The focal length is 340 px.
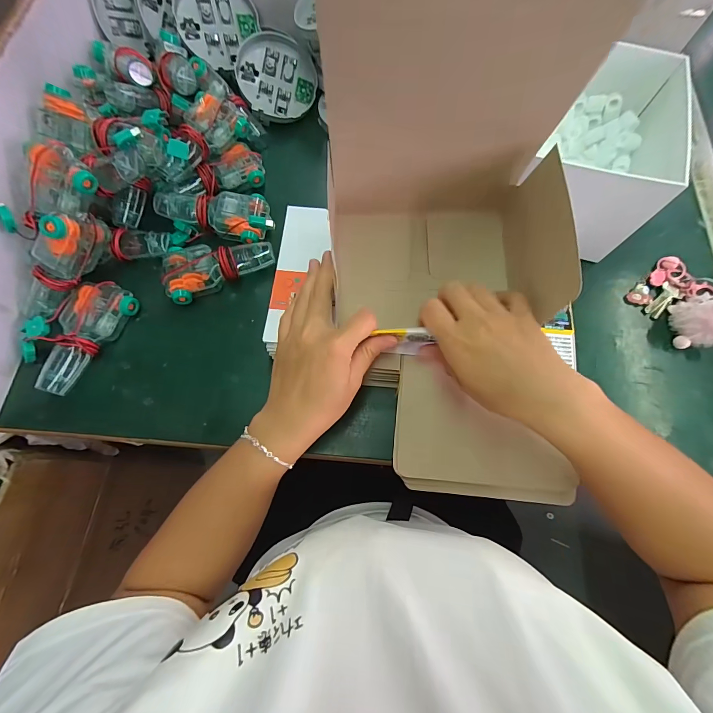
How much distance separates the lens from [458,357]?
266 mm

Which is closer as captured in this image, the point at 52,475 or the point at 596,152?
the point at 596,152

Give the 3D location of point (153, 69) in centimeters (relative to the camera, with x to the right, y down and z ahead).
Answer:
(-23.7, -33.5, 39.6)

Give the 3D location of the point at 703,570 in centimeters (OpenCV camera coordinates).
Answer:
(24.1, 14.9, 23.6)

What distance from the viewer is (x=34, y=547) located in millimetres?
519

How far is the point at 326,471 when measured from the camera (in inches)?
18.90

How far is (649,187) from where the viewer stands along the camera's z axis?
32.6 cm

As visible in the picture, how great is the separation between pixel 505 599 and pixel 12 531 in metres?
0.659

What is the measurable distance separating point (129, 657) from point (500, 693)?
0.206 meters

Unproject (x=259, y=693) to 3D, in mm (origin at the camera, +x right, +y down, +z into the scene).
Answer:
(-43, 150, 151)

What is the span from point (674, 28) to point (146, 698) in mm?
846

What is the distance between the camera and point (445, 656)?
16.6 cm

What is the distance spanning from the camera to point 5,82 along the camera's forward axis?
0.327 meters

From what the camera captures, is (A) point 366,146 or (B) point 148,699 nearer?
(B) point 148,699

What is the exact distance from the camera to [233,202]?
0.400 m

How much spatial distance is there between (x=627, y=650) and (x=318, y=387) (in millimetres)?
230

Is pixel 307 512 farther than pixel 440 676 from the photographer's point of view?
Yes

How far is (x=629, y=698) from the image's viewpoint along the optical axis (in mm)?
154

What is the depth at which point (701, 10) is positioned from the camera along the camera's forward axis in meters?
0.435

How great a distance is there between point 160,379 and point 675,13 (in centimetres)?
78.3

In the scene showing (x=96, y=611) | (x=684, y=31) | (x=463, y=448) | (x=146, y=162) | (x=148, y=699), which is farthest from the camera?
(x=684, y=31)

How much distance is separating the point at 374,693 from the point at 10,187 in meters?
0.512

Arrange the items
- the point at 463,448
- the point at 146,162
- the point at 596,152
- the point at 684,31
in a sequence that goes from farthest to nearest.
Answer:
the point at 684,31 → the point at 596,152 → the point at 146,162 → the point at 463,448
